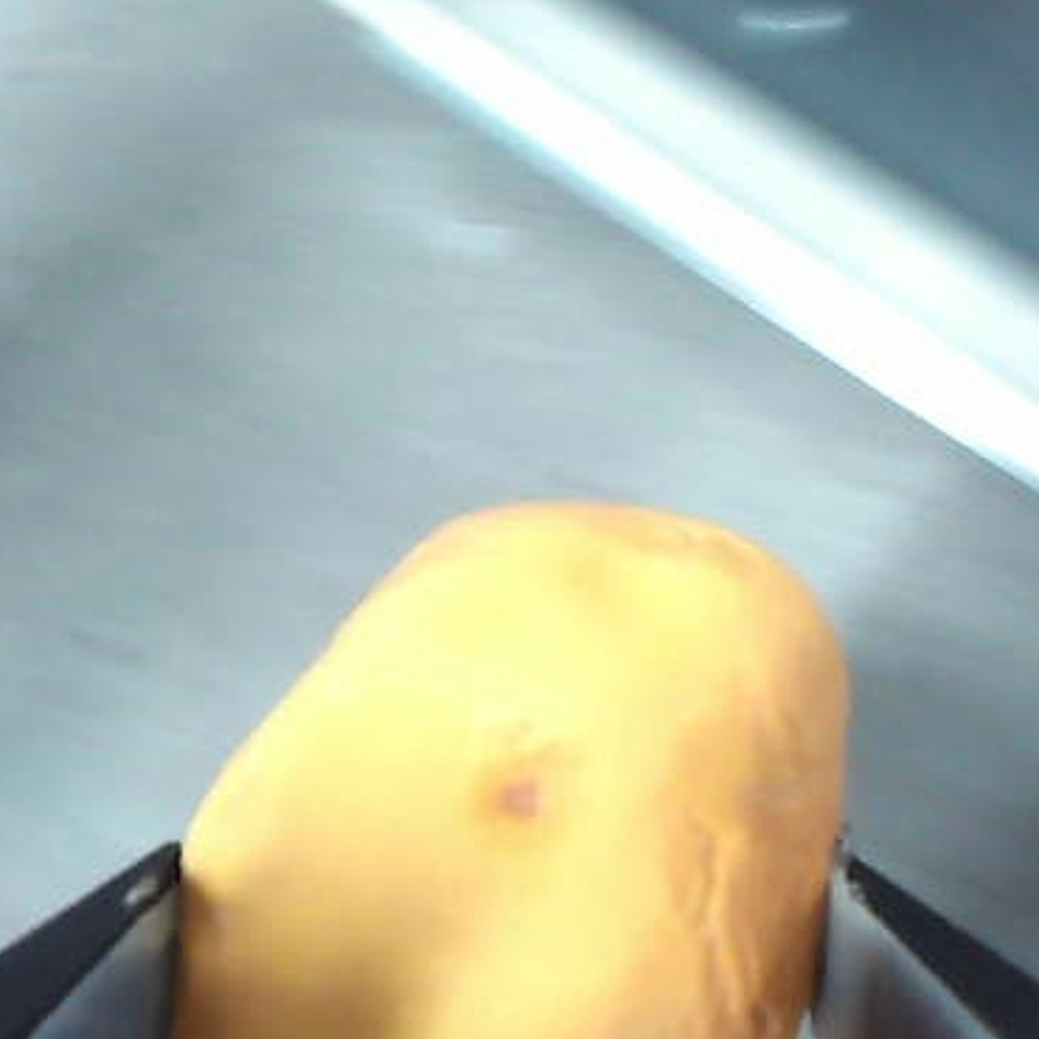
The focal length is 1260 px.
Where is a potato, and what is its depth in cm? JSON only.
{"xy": [509, 869], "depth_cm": 10.3}
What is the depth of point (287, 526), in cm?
31.0
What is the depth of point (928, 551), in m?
0.287
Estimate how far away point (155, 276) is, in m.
0.335
